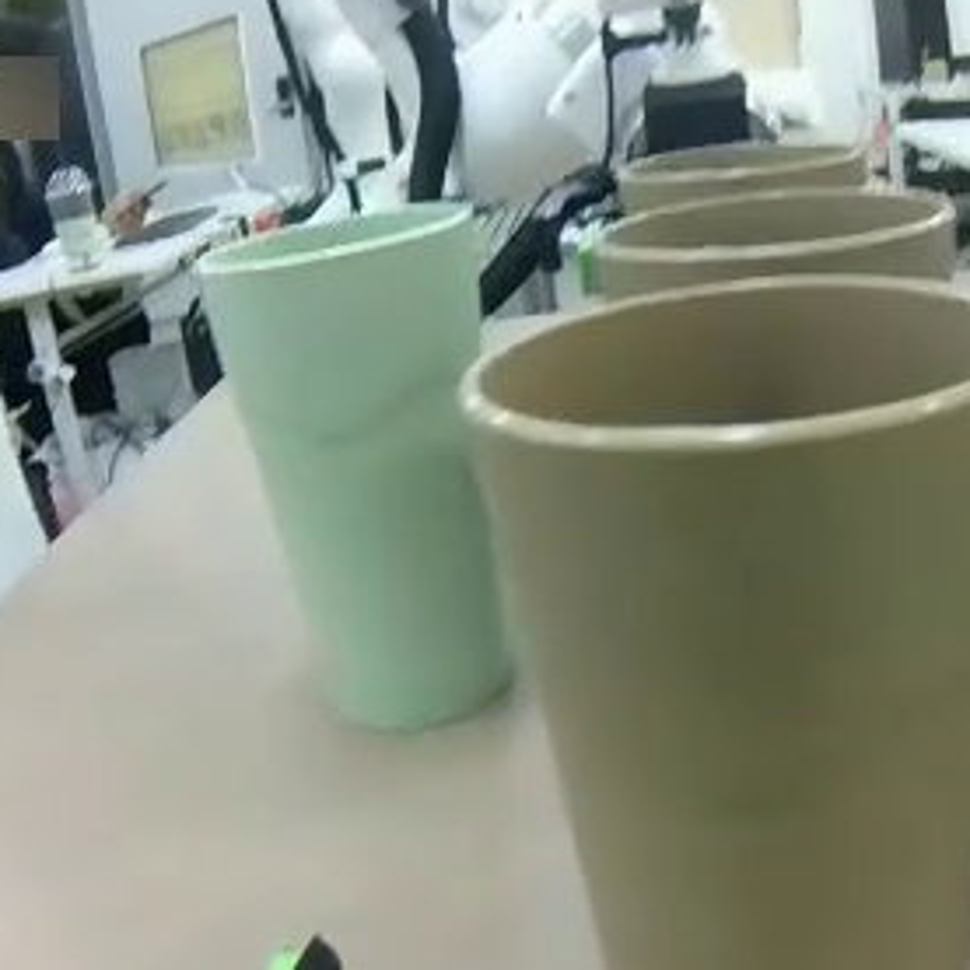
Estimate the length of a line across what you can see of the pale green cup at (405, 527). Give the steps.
True span: about 17.1 cm
Opposite edges: (330, 224), (454, 720)
Span in pixels = sqrt((454 - 330)^2 + (720 - 224)^2) = 511 px
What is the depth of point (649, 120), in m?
0.615
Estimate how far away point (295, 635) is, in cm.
48.7
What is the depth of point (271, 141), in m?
2.815
